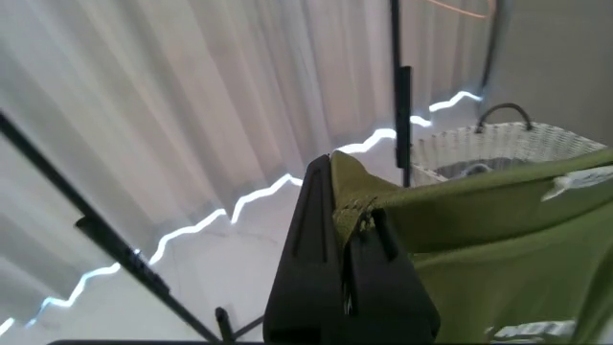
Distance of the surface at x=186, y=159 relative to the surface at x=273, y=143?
0.41 m.
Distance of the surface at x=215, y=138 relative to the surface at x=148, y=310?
0.76 m.
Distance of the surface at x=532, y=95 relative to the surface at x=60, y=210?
2.10 m.
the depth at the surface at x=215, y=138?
1.36 m.
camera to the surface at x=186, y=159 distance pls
1.34 m.
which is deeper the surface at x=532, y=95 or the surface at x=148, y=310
The surface at x=532, y=95.
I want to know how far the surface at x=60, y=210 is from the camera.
1.20 m.
